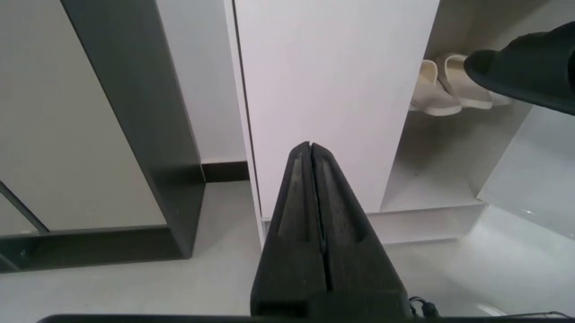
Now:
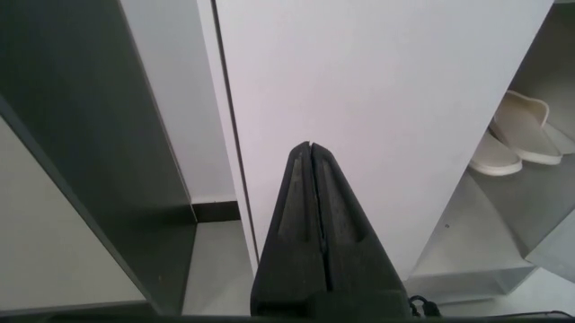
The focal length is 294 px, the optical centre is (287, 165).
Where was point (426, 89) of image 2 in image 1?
[371, 35]
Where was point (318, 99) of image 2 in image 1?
[297, 42]
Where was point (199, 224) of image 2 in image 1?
[207, 184]
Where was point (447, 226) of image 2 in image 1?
[416, 175]
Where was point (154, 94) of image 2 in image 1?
[173, 64]
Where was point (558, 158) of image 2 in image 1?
[490, 103]
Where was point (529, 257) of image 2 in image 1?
[480, 196]
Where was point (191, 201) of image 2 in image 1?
[201, 161]
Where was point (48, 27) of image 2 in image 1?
out of view
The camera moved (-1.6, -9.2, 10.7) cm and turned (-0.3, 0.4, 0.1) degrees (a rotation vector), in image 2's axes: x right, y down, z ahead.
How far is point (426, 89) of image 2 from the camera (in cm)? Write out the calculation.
In image 1: (371, 35)
Lens distortion: small
Without the rotation = (371, 35) rotated by (0.3, -0.4, -0.1) degrees = (369, 33)
Shift in x = 369 - 426 = -57 px
Pixels from centre = 369 - 287 = 82 px
Depth = (focal length × move right - pixels from centre × move ahead) / shift = (294 × (-1.6) - 82 × 10.7) / (-57) = (-470.4 - 877.4) / (-57) = -1347.8 / (-57) = 23.6 cm
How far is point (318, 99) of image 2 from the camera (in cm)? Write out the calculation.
In image 1: (297, 42)
Lens distortion: small
Without the rotation = (297, 42) rotated by (0.3, -0.4, -0.1) degrees = (295, 40)
Shift in y = 40 - 99 = -59 px
Pixels from centre = 40 - 165 = -125 px
Depth = (focal length × move down - pixels from centre × move ahead) / shift = (294 × (-9.2) - (-125) × 10.7) / (-59) = (-2704.8 - (-1337.5)) / (-59) = -1367.3 / (-59) = 23.2 cm
